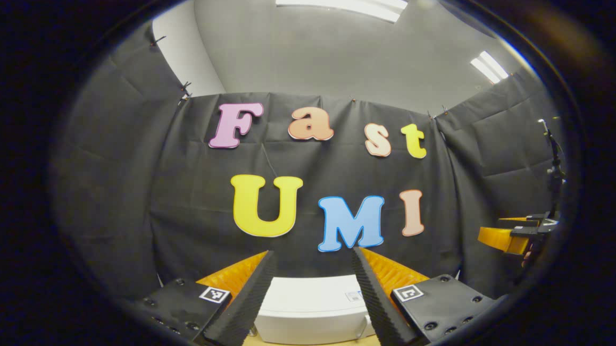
Input: From this vantage point, how far off is the surface at 379,218? No need to be exact. Don't use digits.
Output: Eighty-two centimetres.
Input: Guess how far the surface at 442,179 is from the lens. No need to be exact. Don't use digits.
Output: Ninety-one centimetres.
Input: Depth reading at the surface at 383,209? No need to be exact. Don't use digits.
Output: Eighty-four centimetres.
Input: Of the surface at 332,183 and the surface at 414,127, which has the smaller depth?
Output: The surface at 332,183.
